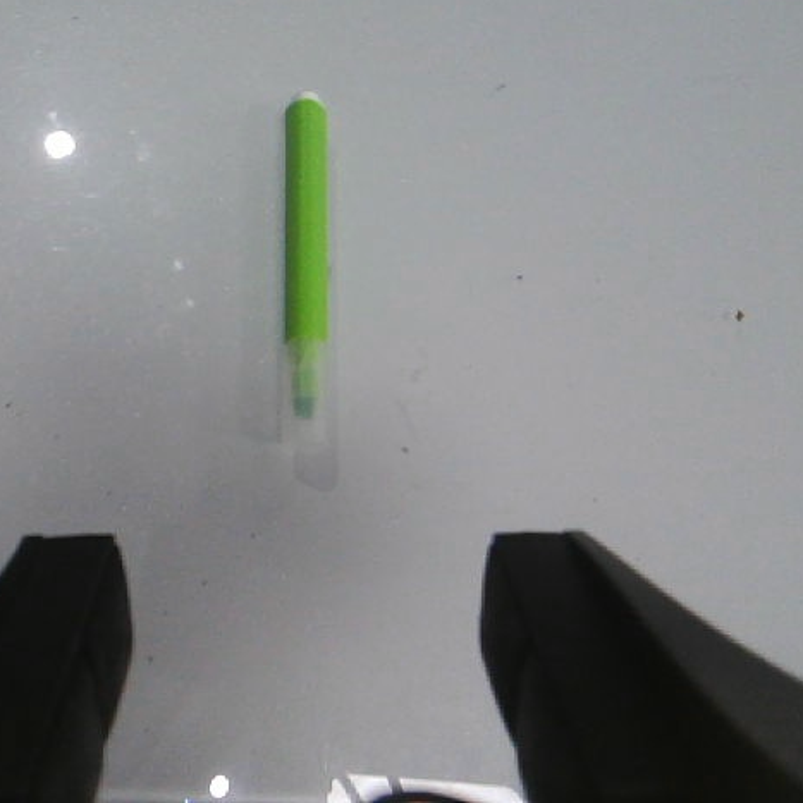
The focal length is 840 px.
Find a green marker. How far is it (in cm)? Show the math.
Location: (308, 122)
Edges: (306, 93), (306, 418)
Span in pixels = 418 - 93 = 325 px
Physical span ≈ 12.4 cm
Depth = focal length · physical span / span in pixels = 840 · 12.4 / 325 = 32.0 cm
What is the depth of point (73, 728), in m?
0.08
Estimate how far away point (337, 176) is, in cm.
32.7
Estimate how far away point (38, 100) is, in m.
0.33
